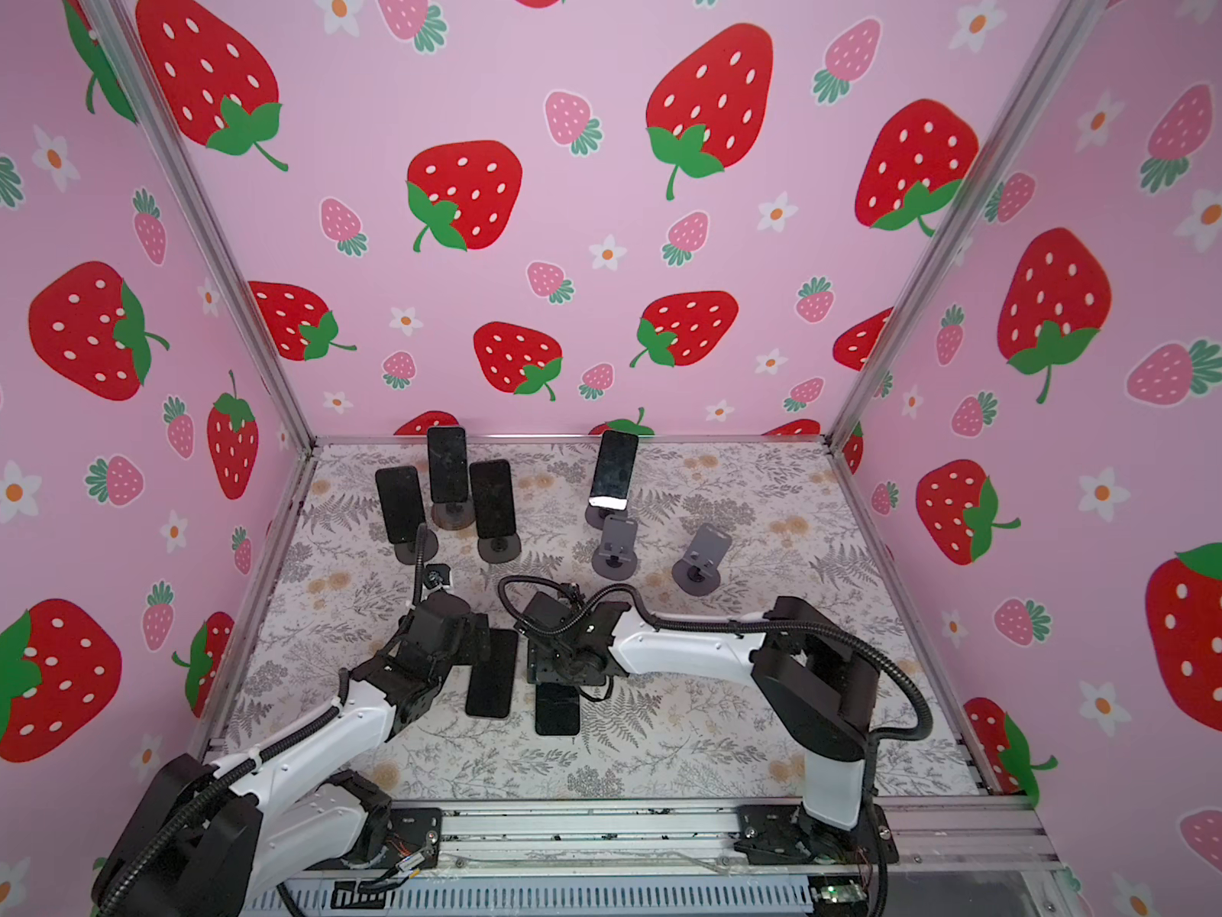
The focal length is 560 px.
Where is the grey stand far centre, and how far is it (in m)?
(595, 513), 1.106 m
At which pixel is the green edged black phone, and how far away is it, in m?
(612, 484), 1.034 m
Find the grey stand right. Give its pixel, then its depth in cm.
(710, 545), 95.1 cm
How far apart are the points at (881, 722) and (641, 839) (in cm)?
41.3
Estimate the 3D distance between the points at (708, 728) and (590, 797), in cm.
20.7
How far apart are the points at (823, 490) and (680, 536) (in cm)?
33.5
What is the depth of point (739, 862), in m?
0.74
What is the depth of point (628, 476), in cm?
102.8
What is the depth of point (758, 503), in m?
1.12
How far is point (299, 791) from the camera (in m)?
0.49
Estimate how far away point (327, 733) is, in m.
0.53
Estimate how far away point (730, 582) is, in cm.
101.3
